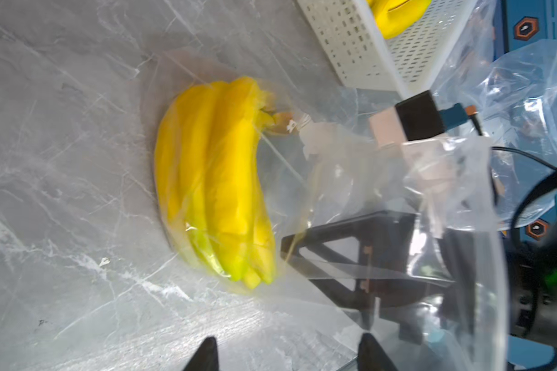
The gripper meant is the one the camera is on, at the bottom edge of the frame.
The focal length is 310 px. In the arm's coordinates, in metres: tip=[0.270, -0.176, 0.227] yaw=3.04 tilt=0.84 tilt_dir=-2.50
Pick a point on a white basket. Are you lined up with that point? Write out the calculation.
White basket: at (360, 66)
Where the gripper would land if lowered vertically: (131, 254)
Gap right in the picture: about 0.233 m
Gap up in the picture: about 0.195 m
Picture right, in the arm's axes = (cos(yaw), sin(yaw)) = (cos(3.04), sin(3.04)) = (-0.995, 0.101)
Picture up, in the arm's axes = (-sin(yaw), cos(yaw)) = (-0.101, -0.995)
Move = gap right * picture right + gap up * picture up = 0.233 * (-0.995, 0.101) + 0.195 * (-0.101, -0.995) = (-0.252, -0.170) m
New position = tip + move = (0.270, -0.176) + (-0.252, -0.170) = (0.018, -0.346) m
Distance to move = sqrt((-0.252)^2 + (-0.170)^2) = 0.304 m
Lined up (within 0.02 m)? 0.304 >= 0.02, so no
